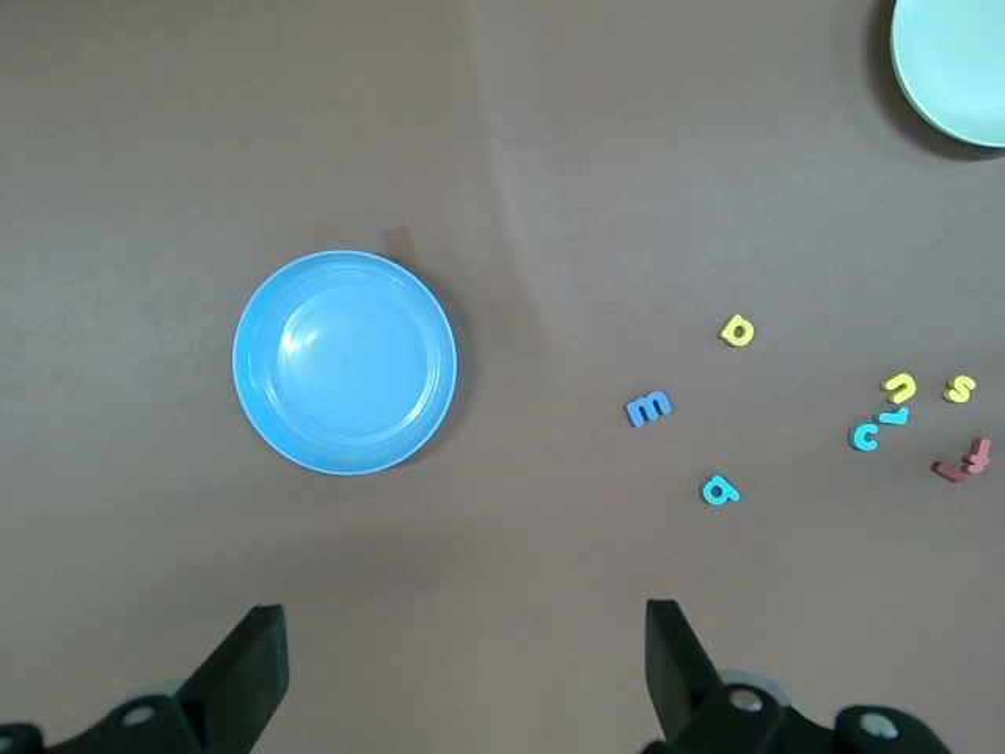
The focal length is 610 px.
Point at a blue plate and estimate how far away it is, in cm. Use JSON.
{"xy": [344, 360], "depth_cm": 55.3}
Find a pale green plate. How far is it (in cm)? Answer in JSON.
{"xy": [952, 62], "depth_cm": 52.2}
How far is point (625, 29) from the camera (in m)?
0.533
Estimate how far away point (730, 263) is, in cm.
54.7
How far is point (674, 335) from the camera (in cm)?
55.3
